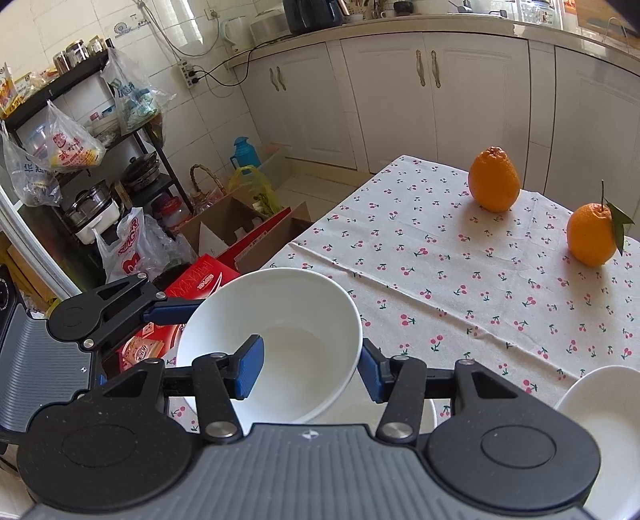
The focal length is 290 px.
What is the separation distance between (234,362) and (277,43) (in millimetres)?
1525

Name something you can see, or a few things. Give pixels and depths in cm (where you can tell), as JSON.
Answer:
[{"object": "white plate", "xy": [600, 400]}, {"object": "bowl", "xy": [279, 312], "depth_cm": 17.8}, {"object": "table", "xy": [440, 260], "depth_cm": 34.3}]

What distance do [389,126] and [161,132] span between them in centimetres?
100.0

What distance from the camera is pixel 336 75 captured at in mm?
1089

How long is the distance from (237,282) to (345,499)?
14.7 cm

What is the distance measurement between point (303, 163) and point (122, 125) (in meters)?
1.05

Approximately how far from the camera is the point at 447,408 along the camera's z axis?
22.7 centimetres

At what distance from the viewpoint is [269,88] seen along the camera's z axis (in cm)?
141.9

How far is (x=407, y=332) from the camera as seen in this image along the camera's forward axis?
29.3 centimetres

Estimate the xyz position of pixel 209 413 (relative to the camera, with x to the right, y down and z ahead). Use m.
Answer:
(-0.023, 0.032, 0.061)

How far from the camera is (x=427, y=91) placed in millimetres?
881

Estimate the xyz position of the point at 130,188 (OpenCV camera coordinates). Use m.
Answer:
(-0.899, -0.431, 1.256)

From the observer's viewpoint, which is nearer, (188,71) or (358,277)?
(358,277)

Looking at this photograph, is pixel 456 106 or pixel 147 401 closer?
pixel 147 401

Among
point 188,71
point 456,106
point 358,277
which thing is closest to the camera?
point 358,277

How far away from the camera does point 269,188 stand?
4.327 feet

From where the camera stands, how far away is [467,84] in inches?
29.42

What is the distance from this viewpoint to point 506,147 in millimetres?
804
